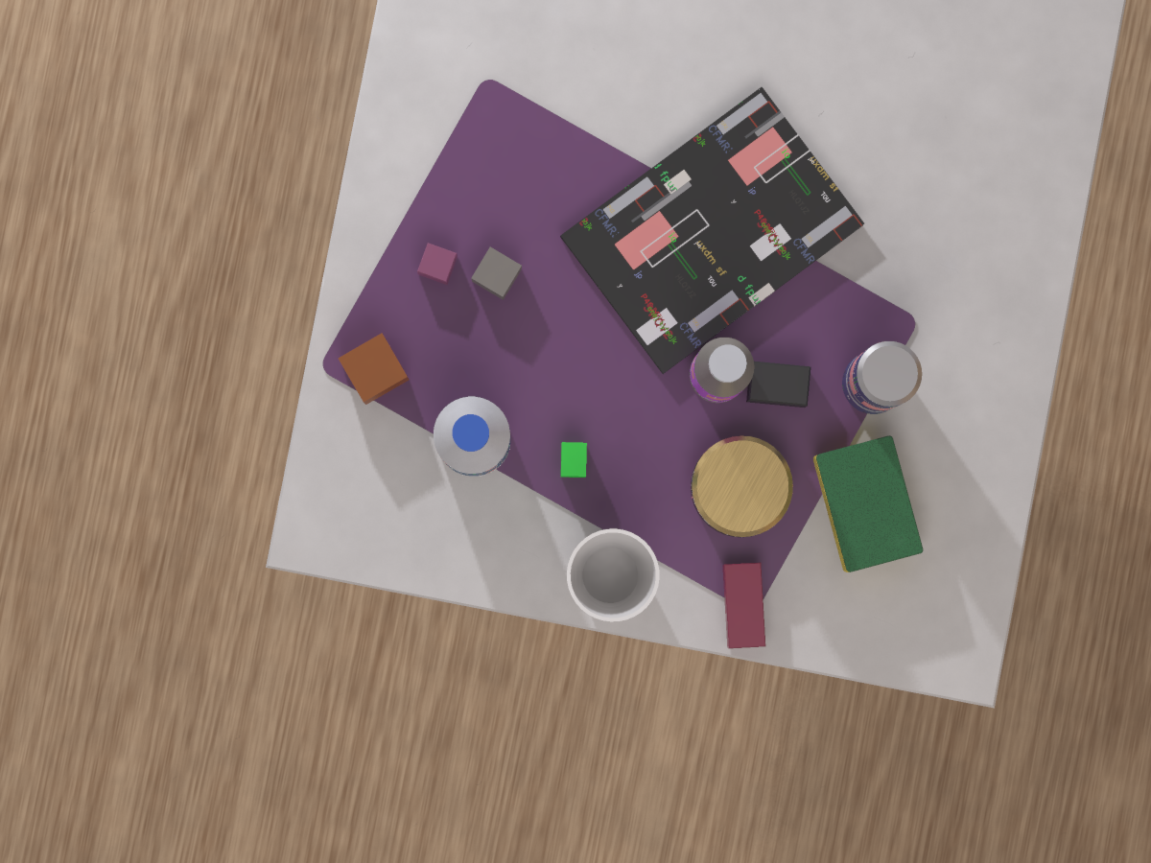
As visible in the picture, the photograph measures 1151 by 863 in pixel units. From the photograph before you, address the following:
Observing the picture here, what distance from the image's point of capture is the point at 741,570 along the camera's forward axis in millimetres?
2703

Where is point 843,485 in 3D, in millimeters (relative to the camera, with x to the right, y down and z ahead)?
(225, 45, 2694)

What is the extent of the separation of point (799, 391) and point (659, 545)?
177 millimetres

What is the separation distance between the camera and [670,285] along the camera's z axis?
272.2 centimetres

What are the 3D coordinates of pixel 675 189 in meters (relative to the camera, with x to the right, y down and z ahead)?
(0.085, -0.206, 2.725)

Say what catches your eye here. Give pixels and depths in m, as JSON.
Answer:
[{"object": "box", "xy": [743, 605], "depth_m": 2.701}]

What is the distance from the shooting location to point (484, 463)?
2626mm

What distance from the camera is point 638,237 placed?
272.3 centimetres

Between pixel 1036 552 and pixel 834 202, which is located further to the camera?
pixel 1036 552

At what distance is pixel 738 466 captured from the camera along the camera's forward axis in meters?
2.694

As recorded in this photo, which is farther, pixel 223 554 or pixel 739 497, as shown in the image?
pixel 223 554

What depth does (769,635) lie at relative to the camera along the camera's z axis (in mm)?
2726

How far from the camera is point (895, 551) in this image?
2692mm

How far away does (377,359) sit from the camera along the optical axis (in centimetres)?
268.7

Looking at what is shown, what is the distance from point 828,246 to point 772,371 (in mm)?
119

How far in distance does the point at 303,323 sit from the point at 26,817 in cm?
59.4

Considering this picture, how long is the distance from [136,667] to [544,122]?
0.924m
